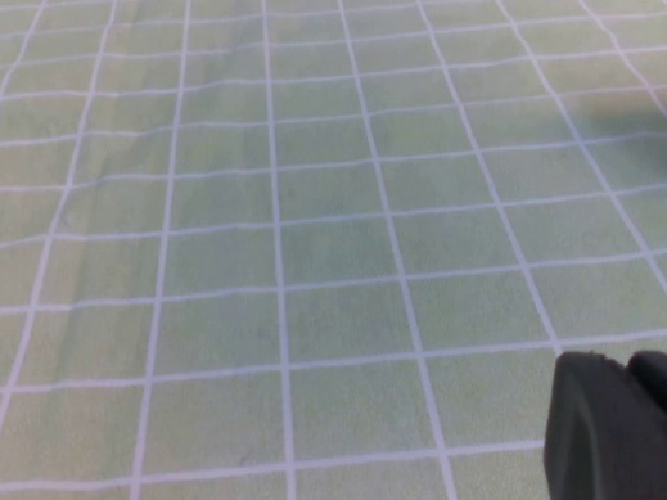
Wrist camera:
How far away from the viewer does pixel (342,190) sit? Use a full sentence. Measured from the camera, pixel (342,190) is 34.4 centimeters away.
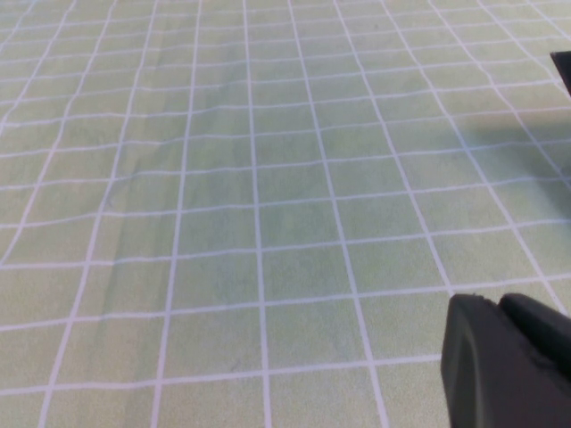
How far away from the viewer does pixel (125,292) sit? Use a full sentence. Measured from the camera, pixel (125,292) is 28.6 centimeters away.
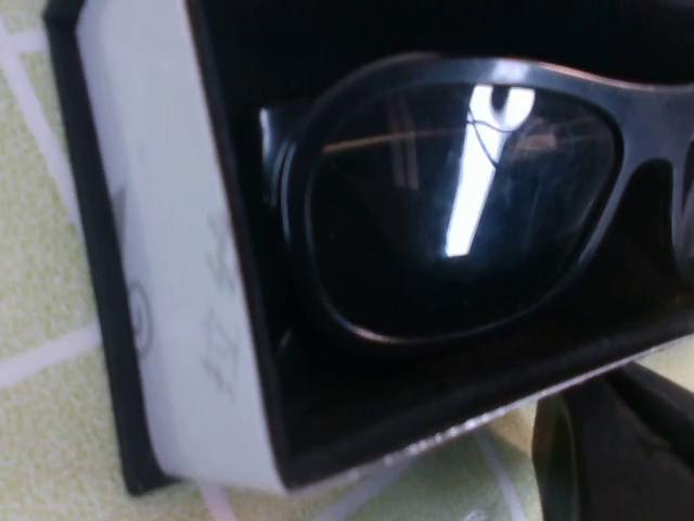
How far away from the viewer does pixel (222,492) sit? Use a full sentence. Measured from the camera, pixel (222,492) is 8.8 centimeters away.
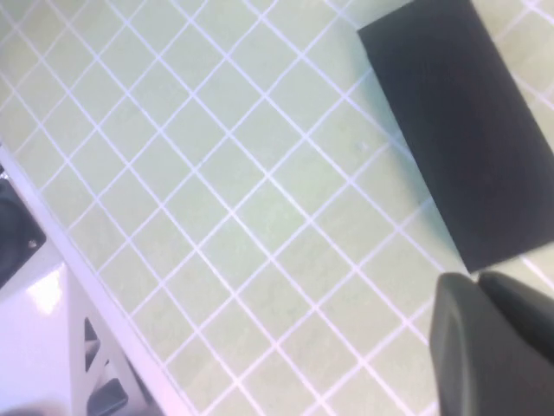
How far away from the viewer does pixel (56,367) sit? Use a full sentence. Measured from the camera, pixel (56,367) is 43.3 centimeters away.
